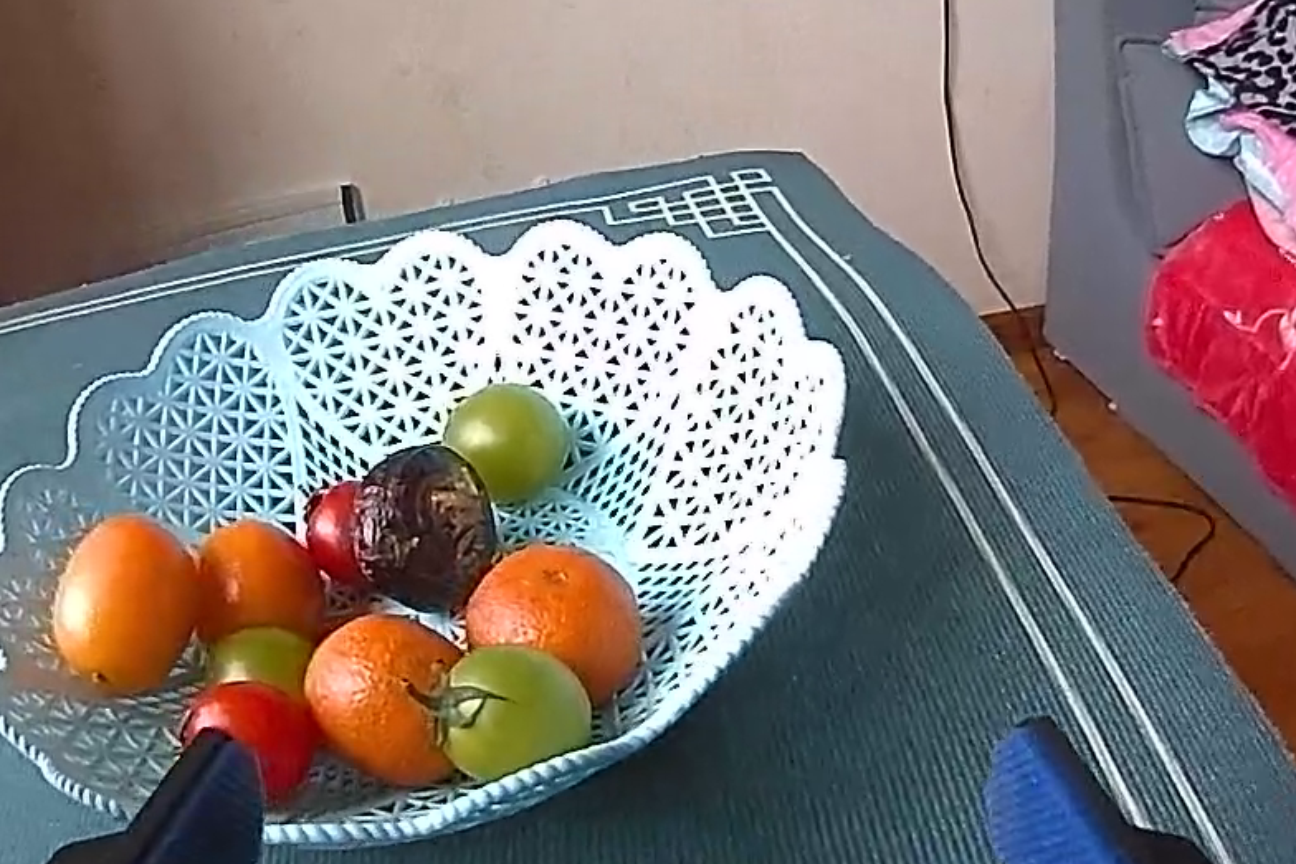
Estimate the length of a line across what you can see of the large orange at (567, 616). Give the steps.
Actual span ≈ 3.7 cm
Edge pixels: (483, 576), (641, 652)
Apparent span = √((641 - 483)² + (652 - 576)²) = 175 px
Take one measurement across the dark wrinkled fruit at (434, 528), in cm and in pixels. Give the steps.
Actual span ≈ 3.5 cm
Edge pixels: (354, 528), (495, 528)
Apparent span = 495 - 354 = 141 px
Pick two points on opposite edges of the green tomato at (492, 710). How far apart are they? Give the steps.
Actual span ≈ 2.7 cm
Edge pixels: (441, 728), (581, 682)
Apparent span = √((581 - 441)² + (728 - 682)²) = 147 px
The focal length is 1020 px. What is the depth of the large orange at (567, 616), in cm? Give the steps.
Depth = focal length × actual span / apparent span = 1020 × 3.7 / 175 = 21.6 cm
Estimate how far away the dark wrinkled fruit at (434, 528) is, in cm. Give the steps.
Depth = focal length × actual span / apparent span = 1020 × 3.5 / 141 = 25.3 cm
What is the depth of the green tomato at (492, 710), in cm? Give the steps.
Depth = focal length × actual span / apparent span = 1020 × 2.7 / 147 = 18.7 cm
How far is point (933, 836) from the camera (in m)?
0.193
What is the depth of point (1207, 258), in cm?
124.9
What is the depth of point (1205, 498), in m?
1.329
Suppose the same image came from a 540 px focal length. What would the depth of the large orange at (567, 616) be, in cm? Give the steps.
Depth = focal length × actual span / apparent span = 540 × 3.7 / 175 = 11.4 cm
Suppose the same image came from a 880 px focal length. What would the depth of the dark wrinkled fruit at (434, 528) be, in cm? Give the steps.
Depth = focal length × actual span / apparent span = 880 × 3.5 / 141 = 21.8 cm
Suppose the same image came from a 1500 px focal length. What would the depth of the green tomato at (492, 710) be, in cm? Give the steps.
Depth = focal length × actual span / apparent span = 1500 × 2.7 / 147 = 27.6 cm
